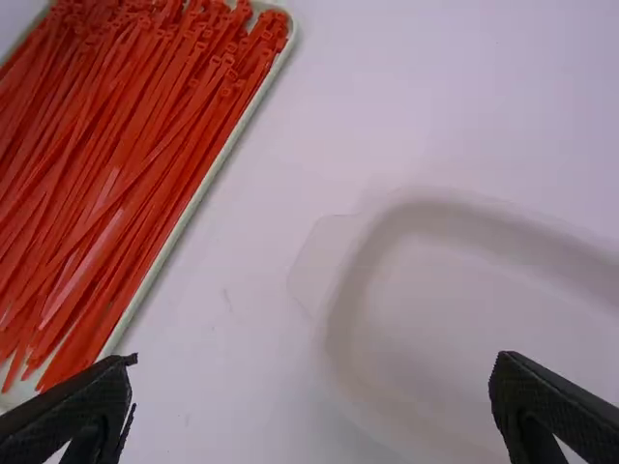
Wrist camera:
1. Please estimate how far the pale shallow dish at (22,391) lies ahead of the gripper tips along its pointing axis. Answer in a sentence.
Ignoring sideways offset, the pale shallow dish at (22,391) is ahead of the fingertips along the approach axis by 11.5 cm.
2. Vertically, in the tool's frame, how far is it from the tool tip's line to the pale shallow dish at (22,391)? Answer in a sentence.
In the tool frame, the up-or-down offset from the tool line to the pale shallow dish at (22,391) is 13.6 cm down.
3. Would a move to the left bring the gripper in line with the pale shallow dish at (22,391)? Reply YES or NO.
YES
